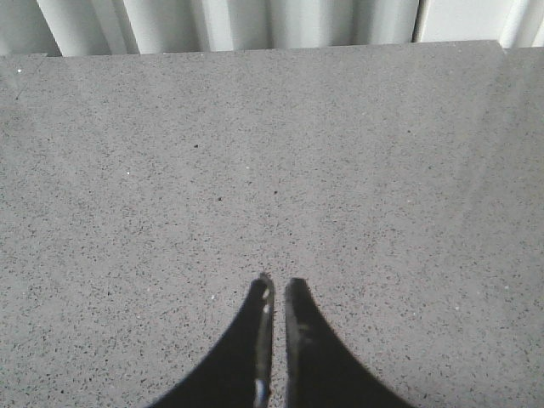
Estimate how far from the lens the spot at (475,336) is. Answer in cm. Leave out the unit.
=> 33.2
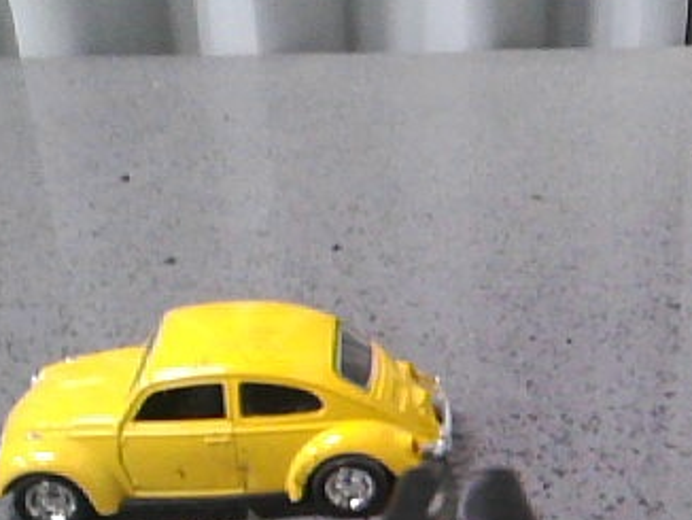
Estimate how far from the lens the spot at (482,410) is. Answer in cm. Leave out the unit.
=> 28.7
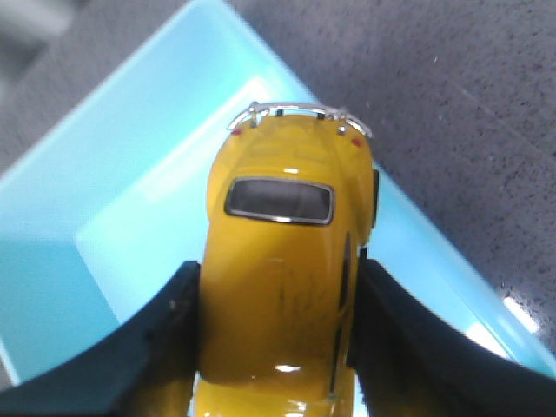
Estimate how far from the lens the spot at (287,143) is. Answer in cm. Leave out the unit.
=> 10.4
